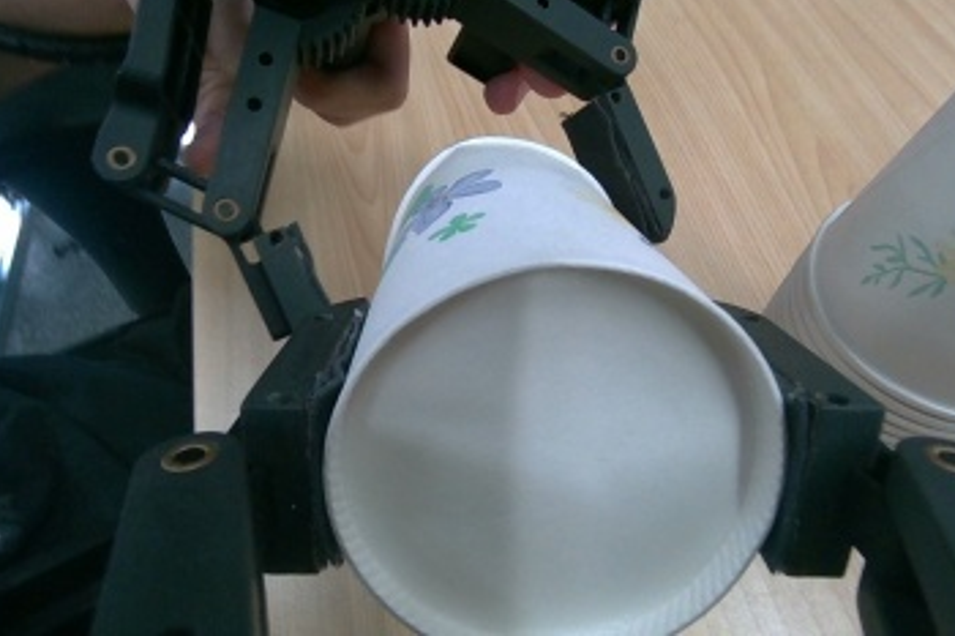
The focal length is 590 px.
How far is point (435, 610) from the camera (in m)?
0.076
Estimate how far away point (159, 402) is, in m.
0.337
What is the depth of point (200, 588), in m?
0.051
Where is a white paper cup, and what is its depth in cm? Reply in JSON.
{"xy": [555, 446], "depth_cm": 7.3}
